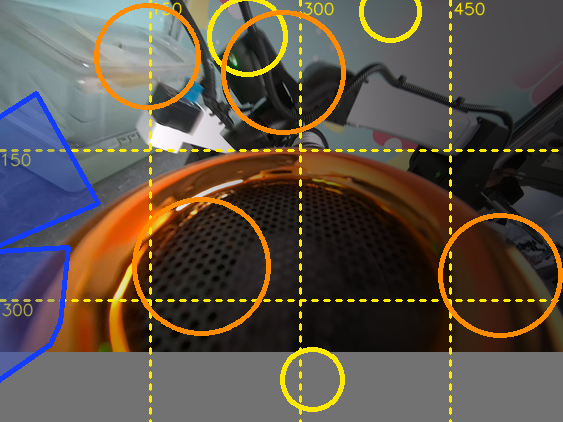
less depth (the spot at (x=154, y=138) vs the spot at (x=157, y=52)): The spot at (x=154, y=138)
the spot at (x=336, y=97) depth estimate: 9.3 in
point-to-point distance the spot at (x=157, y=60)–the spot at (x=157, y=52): 1.8 in
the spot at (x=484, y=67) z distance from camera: 20.3 in
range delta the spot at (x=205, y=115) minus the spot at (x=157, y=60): -10.3 in
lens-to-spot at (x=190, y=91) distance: 6.2 in
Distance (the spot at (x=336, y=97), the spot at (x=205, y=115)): 6.0 in
